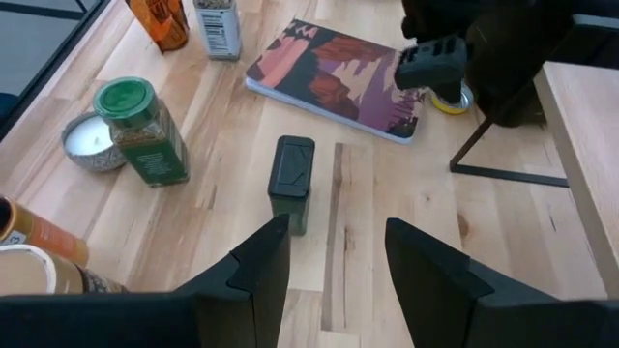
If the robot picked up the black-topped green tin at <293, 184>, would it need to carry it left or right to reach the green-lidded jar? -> left
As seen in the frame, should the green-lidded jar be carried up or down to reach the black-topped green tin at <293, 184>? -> down
